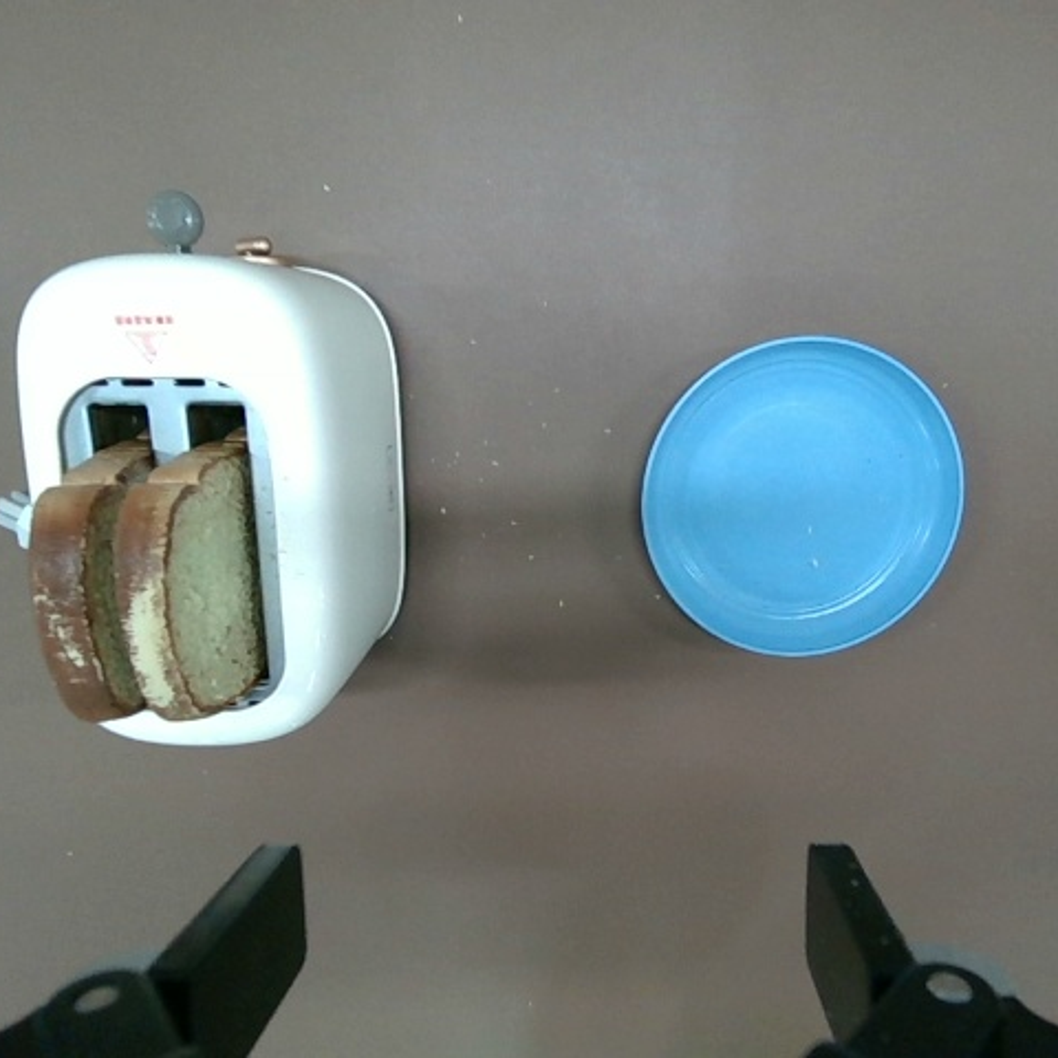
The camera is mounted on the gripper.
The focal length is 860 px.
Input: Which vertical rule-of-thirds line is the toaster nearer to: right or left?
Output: left
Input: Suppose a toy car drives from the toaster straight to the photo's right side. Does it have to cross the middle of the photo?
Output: yes
